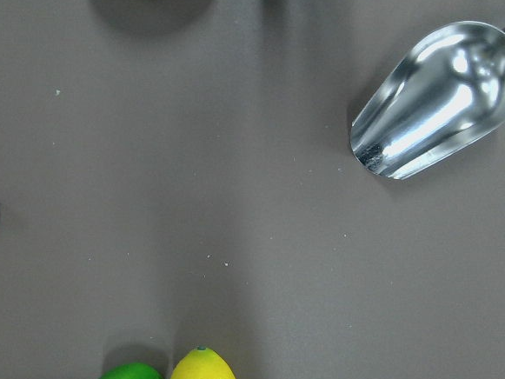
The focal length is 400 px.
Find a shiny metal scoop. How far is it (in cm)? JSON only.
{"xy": [441, 99], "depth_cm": 34.7}
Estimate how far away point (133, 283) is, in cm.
40.7
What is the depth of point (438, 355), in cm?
37.5
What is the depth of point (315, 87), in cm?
38.4
